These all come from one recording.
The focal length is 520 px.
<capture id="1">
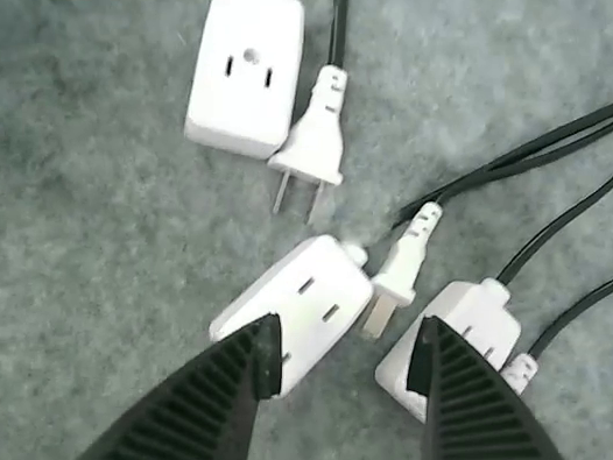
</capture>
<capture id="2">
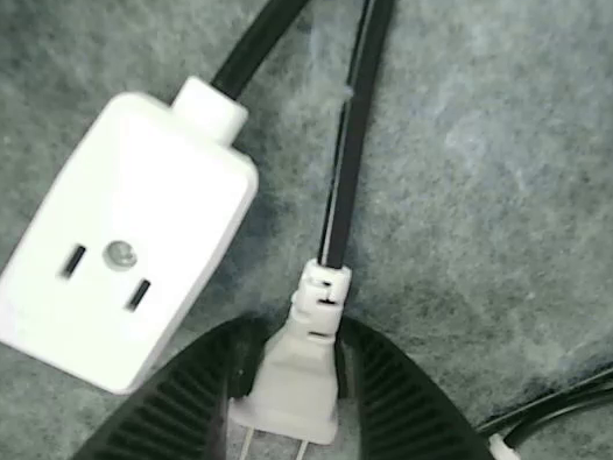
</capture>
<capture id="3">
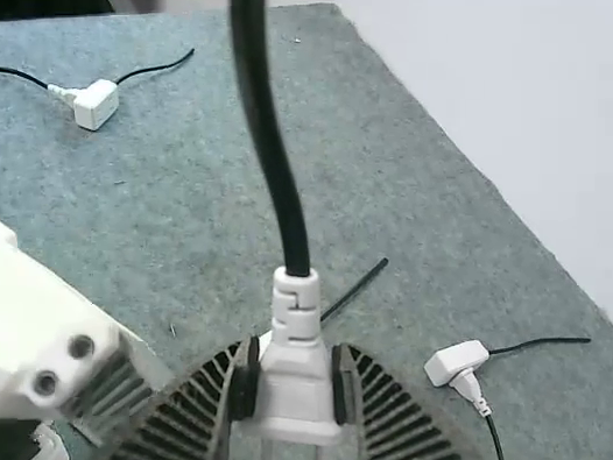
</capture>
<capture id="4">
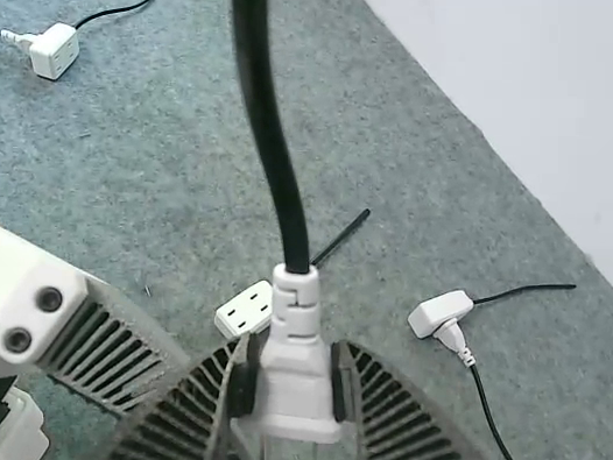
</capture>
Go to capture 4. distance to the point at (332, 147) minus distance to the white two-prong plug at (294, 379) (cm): 39.2
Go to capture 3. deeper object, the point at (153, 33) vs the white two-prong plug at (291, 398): point at (153, 33)
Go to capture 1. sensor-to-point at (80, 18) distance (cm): 16.7
